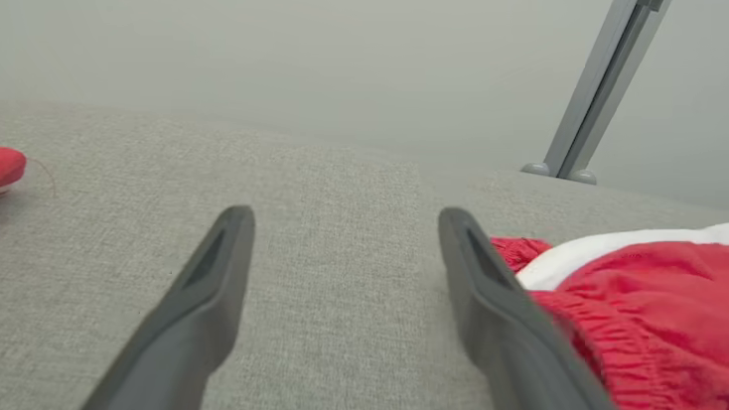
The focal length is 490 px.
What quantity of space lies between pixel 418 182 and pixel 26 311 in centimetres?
24.3

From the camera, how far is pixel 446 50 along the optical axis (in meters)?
0.624

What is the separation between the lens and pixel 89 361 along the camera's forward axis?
186mm

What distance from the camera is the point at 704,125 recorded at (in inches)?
25.86

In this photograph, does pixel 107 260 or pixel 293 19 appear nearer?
pixel 107 260

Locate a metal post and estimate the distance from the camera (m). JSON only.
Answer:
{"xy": [622, 34], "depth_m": 0.611}

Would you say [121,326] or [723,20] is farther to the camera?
[723,20]

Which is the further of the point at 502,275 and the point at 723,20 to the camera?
the point at 723,20

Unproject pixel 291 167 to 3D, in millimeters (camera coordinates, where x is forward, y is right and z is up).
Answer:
(339, -50, 27)

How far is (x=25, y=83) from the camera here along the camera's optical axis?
0.688m

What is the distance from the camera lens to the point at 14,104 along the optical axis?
37.6cm

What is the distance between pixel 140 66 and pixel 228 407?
2.005 feet

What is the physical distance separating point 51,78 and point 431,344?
0.710m

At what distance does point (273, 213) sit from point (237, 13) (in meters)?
0.432

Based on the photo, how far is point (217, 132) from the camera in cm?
37.3

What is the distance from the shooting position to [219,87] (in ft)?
2.208

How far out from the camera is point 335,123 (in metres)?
0.692

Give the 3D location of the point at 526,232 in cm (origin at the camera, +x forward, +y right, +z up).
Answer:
(31.0, 10.4, -1.7)
